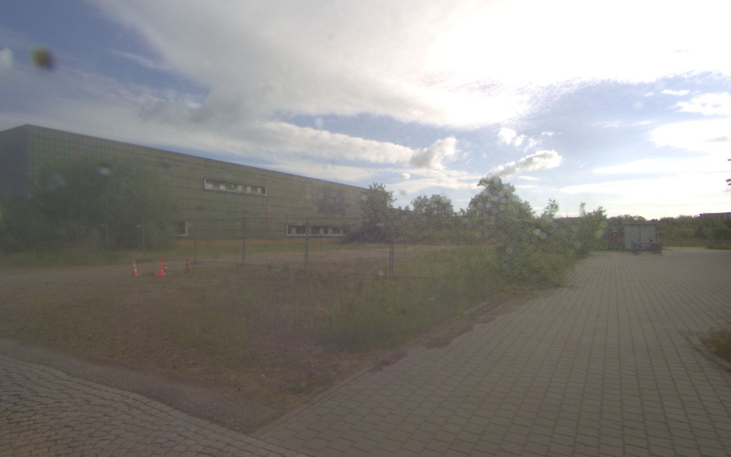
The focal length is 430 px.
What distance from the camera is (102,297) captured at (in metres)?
9.94

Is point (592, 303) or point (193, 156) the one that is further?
point (193, 156)

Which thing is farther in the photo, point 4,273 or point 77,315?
point 4,273

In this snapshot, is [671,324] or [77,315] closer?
[671,324]

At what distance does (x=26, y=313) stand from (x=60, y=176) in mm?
24113

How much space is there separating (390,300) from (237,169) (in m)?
52.9

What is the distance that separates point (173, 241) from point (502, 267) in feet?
80.4

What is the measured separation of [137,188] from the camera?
1153 inches

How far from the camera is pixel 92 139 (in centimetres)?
4129

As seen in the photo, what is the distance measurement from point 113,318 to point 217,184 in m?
49.3

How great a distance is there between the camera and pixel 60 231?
82.0 ft

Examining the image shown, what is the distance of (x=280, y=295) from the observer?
31.8ft

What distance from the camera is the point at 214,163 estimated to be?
177 ft

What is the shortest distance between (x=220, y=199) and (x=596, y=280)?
1917 inches

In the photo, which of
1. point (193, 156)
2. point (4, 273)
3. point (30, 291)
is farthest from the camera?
point (193, 156)

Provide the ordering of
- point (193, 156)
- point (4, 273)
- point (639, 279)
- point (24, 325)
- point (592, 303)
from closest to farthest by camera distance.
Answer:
point (24, 325) → point (592, 303) → point (639, 279) → point (4, 273) → point (193, 156)

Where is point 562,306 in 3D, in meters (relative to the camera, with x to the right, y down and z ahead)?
(4.09, 1.55, 8.83)

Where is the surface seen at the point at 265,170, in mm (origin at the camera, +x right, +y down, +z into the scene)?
(-14416, -8070, 61697)

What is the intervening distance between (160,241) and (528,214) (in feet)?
175

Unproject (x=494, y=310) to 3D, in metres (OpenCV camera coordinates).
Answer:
(2.51, 1.53, 8.25)

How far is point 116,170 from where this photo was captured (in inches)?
1074

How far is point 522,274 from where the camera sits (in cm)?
1240

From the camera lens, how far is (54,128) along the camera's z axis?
3840 cm
